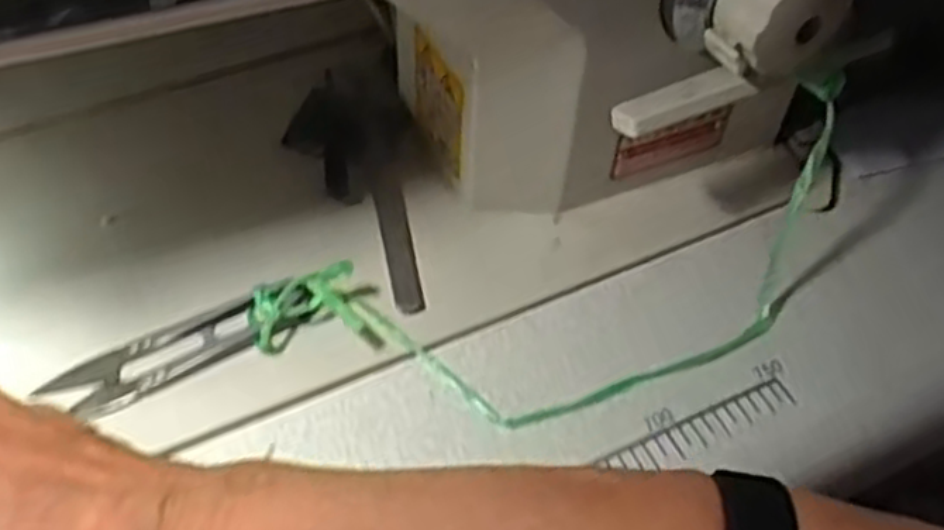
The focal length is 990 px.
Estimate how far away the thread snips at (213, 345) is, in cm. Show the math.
Edge pixels: (32, 398), (353, 263)
Real size ≈ 12.5 cm
Size in the image = √((353 - 32)² + (398 - 263)²) = 348 px
Distance from the camera = focal length × real size / size in the image = 990 × 12.5 / 348 = 35.6 cm
